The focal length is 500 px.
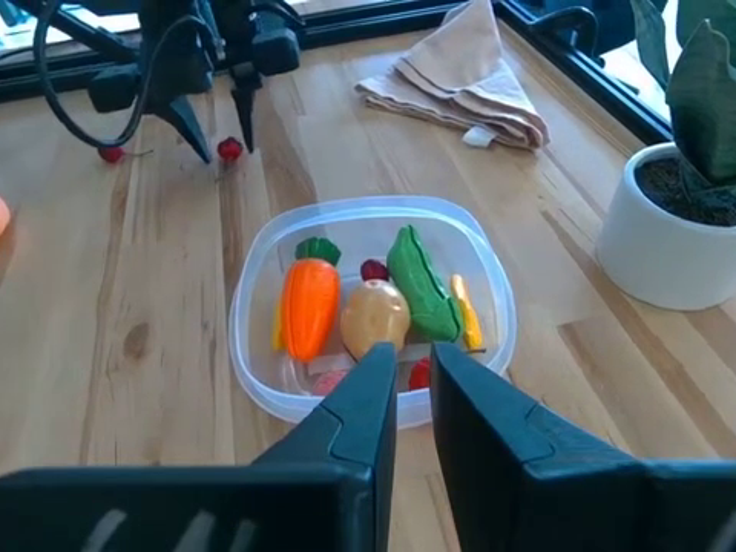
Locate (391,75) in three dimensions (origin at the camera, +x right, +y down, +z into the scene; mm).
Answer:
(30, -253, 631)

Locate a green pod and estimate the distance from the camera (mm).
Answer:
[425, 284], 336 mm

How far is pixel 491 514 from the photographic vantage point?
68 mm

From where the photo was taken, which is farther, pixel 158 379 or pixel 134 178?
pixel 134 178

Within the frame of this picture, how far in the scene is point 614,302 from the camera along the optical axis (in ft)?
1.21

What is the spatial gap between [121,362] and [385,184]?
280 mm

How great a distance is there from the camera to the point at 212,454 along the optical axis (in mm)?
305

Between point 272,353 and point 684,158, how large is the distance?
0.29 metres

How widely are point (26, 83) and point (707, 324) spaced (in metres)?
0.82

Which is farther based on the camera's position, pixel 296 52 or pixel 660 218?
pixel 296 52

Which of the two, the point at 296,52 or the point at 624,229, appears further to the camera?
the point at 296,52

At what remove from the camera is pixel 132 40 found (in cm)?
73.2

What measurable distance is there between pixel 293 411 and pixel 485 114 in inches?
15.16

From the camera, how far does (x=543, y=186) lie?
1.545ft

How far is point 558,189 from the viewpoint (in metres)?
0.47

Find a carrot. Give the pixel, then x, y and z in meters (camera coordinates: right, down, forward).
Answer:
[308, 301], at (-0.040, 0.017, 0.338)

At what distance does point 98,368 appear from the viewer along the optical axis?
35.5 cm

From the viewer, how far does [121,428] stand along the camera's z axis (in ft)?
1.05

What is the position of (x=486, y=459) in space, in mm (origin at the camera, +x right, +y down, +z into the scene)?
(17, 26, 69)
